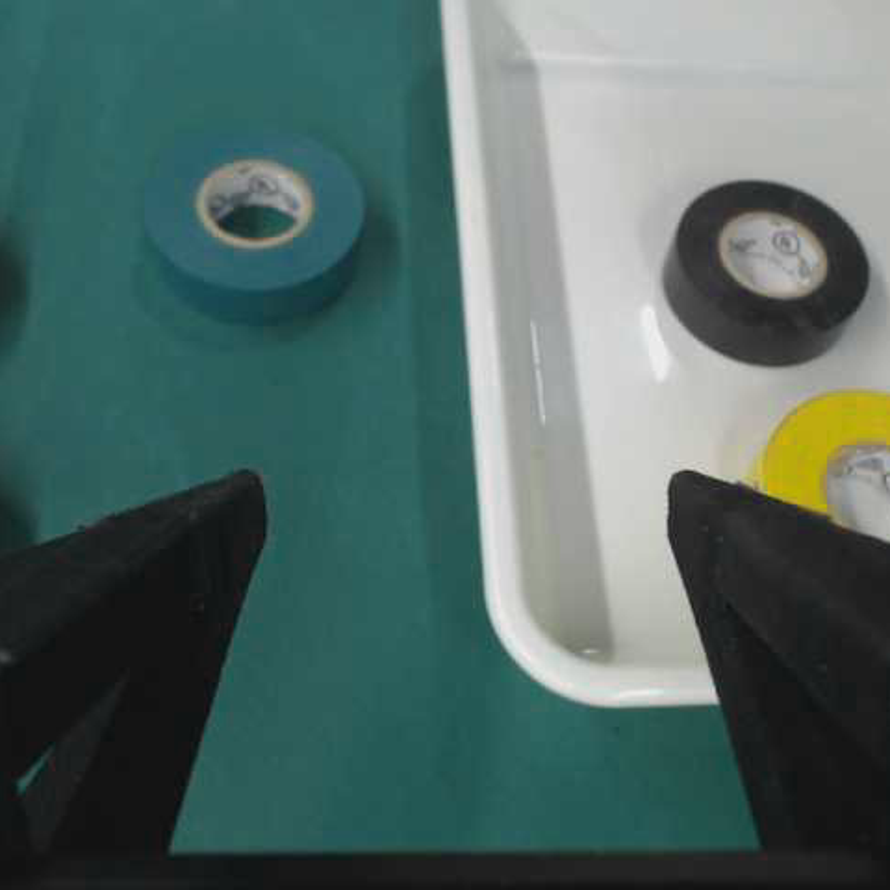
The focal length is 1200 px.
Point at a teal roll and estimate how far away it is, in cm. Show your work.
Position in the image: (280, 277)
Endpoints: (147, 228), (362, 228)
Span in pixels = 362 − 147 = 215 px
True span ≈ 6.7 cm
Depth = focal length × true span ÷ span in pixels = 1200 × 6.7 ÷ 215 = 37.4 cm
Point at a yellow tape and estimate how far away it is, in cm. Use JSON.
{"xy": [831, 440], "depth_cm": 36.5}
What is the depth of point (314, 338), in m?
0.384
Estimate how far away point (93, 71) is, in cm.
42.9
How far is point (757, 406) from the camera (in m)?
0.391
